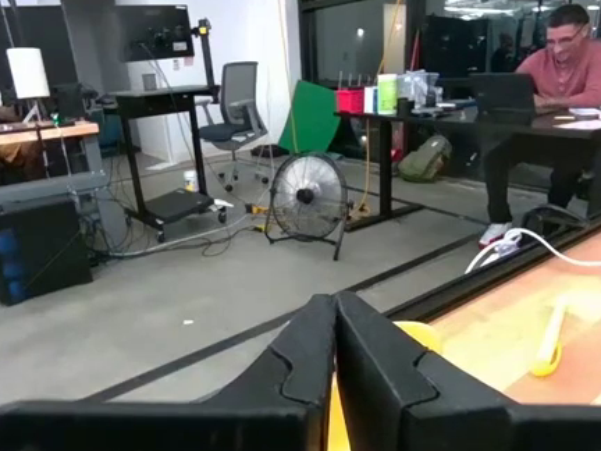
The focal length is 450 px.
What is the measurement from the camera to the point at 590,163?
6.919 ft

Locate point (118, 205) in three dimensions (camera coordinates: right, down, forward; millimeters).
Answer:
(-1201, -133, 2958)

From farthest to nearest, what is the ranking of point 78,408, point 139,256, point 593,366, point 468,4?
1. point 468,4
2. point 139,256
3. point 593,366
4. point 78,408

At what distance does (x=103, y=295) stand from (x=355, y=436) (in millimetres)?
2497

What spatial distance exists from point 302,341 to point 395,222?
316.6cm

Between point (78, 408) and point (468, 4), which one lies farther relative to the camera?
point (468, 4)

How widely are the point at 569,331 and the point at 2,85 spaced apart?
2795 mm

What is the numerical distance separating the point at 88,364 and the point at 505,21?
3.654 m

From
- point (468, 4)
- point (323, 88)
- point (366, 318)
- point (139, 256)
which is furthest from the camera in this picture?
point (323, 88)

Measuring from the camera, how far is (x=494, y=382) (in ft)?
1.176

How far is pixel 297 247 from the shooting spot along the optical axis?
282.1 cm

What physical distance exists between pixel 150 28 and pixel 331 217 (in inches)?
58.49

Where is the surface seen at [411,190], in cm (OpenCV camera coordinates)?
(94.9, -30.3, 390.0)

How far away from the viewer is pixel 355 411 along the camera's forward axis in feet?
0.270

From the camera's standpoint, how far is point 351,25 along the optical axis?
14.462 feet

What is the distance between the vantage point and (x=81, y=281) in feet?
7.956

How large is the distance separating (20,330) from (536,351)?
2260mm

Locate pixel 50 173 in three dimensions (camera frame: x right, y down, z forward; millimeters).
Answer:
(-1292, -269, 2304)

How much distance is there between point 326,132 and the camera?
4136 mm

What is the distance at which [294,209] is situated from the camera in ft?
9.231

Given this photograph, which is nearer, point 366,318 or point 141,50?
point 366,318

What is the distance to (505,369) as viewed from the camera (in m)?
0.373
